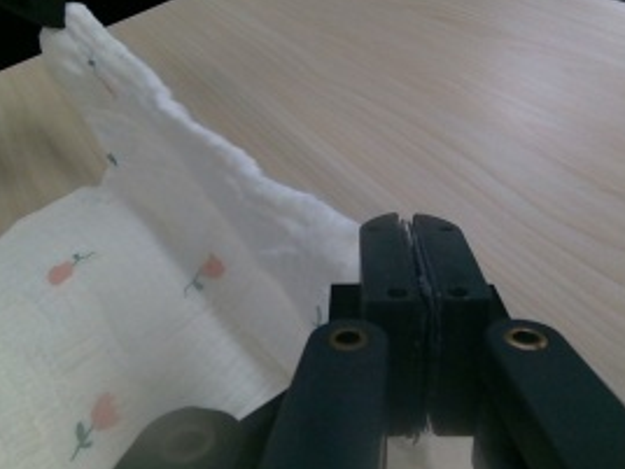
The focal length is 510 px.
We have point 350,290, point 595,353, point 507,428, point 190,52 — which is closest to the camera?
point 507,428

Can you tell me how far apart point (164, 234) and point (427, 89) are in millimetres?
207

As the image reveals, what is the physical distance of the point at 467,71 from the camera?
36.7cm

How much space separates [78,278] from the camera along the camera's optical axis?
30.3 cm

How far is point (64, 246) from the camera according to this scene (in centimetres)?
32.5

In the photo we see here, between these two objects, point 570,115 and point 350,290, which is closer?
point 350,290

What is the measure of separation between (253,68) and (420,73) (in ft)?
0.468

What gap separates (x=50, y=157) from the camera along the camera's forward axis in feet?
1.302

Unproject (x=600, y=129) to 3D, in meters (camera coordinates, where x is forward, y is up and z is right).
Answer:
(0.298, 0.065, 0.179)

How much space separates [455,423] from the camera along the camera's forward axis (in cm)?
7.9

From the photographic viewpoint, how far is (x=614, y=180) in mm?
269

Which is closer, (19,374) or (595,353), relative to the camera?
(595,353)

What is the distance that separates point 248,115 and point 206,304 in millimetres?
169

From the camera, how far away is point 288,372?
0.233m

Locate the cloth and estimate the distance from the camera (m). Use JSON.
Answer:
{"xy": [148, 285], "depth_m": 0.287}

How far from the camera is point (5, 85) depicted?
1.631 feet

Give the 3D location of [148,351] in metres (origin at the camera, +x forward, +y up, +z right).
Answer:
(0.260, -0.057, -0.080)

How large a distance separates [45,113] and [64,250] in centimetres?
18.2
